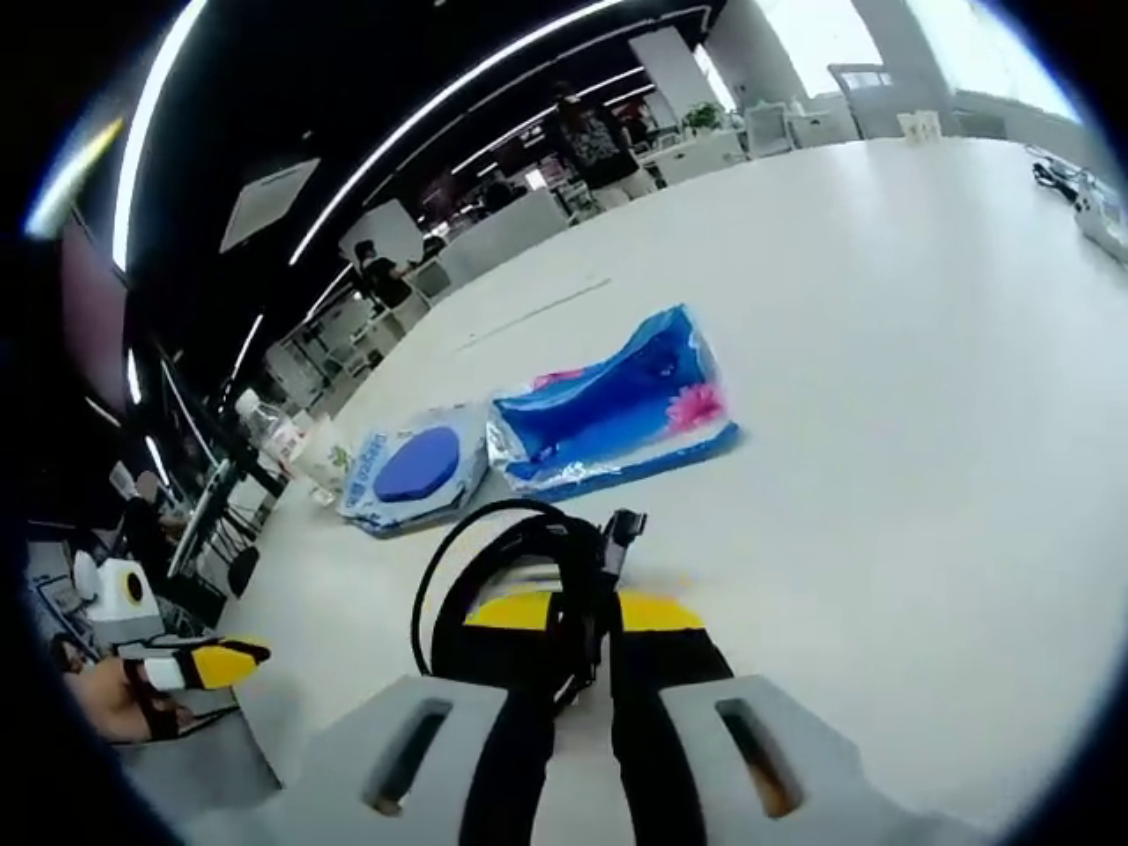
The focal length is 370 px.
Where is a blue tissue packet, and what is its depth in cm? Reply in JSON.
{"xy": [617, 409], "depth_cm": 20.8}
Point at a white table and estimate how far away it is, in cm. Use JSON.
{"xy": [882, 353], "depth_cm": 14.6}
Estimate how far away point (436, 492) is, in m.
0.24
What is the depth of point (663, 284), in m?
0.33
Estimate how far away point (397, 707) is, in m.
0.05
